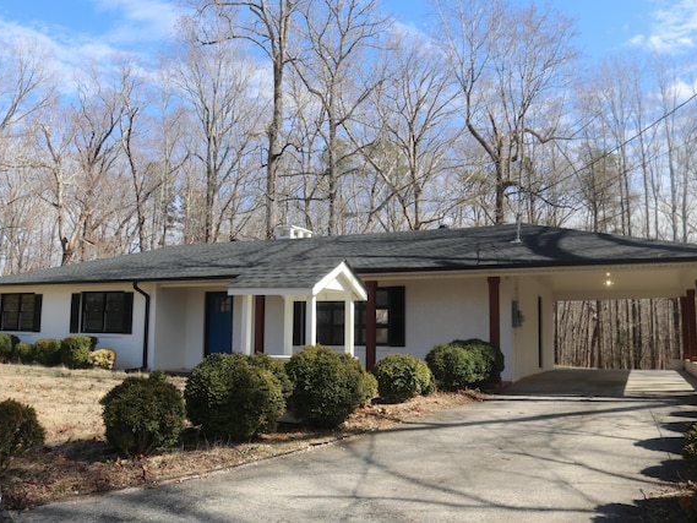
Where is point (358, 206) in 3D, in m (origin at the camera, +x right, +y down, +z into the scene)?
(0.59, -3.35, 37.67)

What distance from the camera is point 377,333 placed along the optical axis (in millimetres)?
15509

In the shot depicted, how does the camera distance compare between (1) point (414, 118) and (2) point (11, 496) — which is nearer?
(2) point (11, 496)

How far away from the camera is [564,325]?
1117 inches

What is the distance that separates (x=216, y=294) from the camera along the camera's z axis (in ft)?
57.3

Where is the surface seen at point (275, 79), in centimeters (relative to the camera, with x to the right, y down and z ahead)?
(-329, -815, 2766)

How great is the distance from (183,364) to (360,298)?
8144mm

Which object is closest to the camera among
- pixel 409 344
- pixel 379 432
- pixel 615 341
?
pixel 379 432

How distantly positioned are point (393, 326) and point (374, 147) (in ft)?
59.7

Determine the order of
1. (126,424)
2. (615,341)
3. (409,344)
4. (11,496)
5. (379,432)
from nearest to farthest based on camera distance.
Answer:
(11,496), (126,424), (379,432), (409,344), (615,341)

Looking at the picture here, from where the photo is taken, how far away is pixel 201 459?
21.3 ft

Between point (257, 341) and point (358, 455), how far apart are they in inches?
320

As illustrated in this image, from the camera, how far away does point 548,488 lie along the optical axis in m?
5.57

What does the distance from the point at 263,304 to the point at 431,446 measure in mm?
8273

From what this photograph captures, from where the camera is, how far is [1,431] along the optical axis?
5555 millimetres

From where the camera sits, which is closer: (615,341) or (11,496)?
(11,496)

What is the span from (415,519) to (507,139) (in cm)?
2618

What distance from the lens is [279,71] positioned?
1088 inches

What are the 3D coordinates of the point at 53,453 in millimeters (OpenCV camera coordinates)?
(-3190, 2078, 6644)

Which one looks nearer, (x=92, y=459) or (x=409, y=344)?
(x=92, y=459)

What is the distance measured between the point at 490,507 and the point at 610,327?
24785 mm

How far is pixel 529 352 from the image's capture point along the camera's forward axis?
1741cm

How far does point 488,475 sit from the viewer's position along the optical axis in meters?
6.02
